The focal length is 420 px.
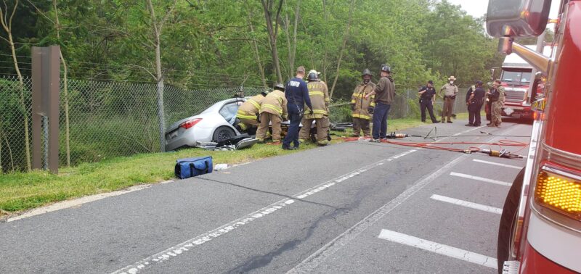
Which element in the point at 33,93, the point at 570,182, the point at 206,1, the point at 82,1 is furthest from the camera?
the point at 206,1

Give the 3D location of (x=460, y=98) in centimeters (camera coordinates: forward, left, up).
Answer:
(3138, -1259, 283)

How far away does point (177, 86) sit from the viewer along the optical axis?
13.7m

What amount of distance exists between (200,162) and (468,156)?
5906 mm

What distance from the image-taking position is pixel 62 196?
16.7 ft

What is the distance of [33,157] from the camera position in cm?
673

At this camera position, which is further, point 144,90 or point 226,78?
point 226,78

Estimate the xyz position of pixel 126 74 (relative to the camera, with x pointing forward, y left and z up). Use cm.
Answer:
(1243, 482, 185)

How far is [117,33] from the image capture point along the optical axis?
1174cm

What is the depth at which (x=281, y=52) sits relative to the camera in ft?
61.4

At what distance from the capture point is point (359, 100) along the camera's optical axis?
12.4 metres

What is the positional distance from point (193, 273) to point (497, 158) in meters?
8.02

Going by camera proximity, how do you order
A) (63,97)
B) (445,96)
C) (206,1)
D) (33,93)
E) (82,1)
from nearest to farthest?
(33,93), (63,97), (82,1), (206,1), (445,96)

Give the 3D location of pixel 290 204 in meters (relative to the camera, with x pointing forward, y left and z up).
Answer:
(5.18, 0.00, -0.82)

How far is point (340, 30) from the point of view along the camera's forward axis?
1933 cm

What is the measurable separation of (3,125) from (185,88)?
256 inches

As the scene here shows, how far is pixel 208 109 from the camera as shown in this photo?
36.4 ft

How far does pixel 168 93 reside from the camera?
448 inches

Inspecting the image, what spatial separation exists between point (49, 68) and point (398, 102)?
63.1 ft

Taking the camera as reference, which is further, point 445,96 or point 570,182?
point 445,96

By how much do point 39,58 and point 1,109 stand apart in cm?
198

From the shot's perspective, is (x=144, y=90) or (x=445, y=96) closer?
(x=144, y=90)

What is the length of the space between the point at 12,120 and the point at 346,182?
6.48 meters
